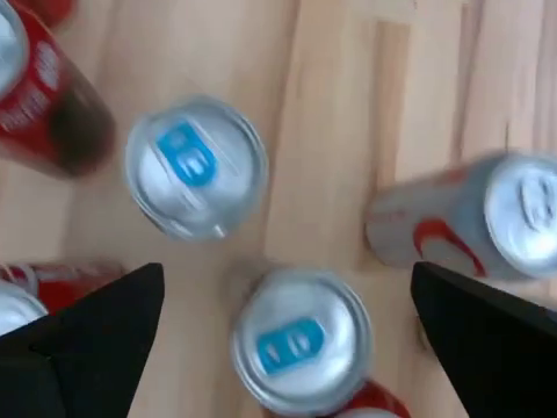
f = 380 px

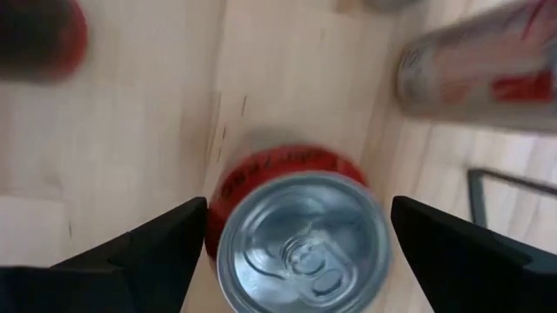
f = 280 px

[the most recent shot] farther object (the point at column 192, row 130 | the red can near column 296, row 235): the point at column 192, row 130
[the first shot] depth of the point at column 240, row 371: 13.2 centimetres
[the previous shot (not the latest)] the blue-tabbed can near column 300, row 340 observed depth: 13.6 centimetres
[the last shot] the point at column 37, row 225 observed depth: 19.3 centimetres
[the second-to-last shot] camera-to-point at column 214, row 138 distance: 13.9 centimetres
